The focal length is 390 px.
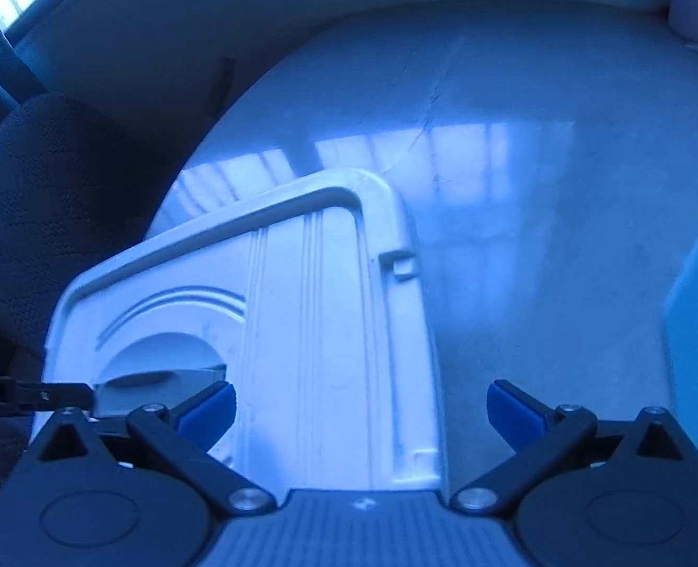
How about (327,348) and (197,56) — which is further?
(197,56)

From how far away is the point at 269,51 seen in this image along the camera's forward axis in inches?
20.50

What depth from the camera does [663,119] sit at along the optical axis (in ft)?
0.779

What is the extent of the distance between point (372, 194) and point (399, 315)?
0.058 metres

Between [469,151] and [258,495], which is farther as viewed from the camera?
[469,151]

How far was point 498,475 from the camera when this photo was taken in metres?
0.060

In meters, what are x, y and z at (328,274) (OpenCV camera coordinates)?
(-0.008, -0.003, 0.157)

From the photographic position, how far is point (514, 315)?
189mm

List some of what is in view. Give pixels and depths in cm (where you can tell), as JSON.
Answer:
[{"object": "dark chair", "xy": [27, 201]}, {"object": "pale glossy table", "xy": [526, 201], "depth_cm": 22.6}, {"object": "handle", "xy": [158, 386]}]

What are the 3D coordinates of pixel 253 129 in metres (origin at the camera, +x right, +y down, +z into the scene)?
(-0.093, -0.149, 0.352)

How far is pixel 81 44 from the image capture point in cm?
47.9

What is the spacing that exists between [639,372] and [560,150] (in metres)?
0.169

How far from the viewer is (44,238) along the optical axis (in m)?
0.475

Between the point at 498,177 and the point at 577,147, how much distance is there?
7.6cm

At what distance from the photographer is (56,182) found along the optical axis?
1.622ft

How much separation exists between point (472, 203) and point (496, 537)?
218 mm

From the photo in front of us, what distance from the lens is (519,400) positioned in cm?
9.5

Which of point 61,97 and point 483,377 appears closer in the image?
point 483,377
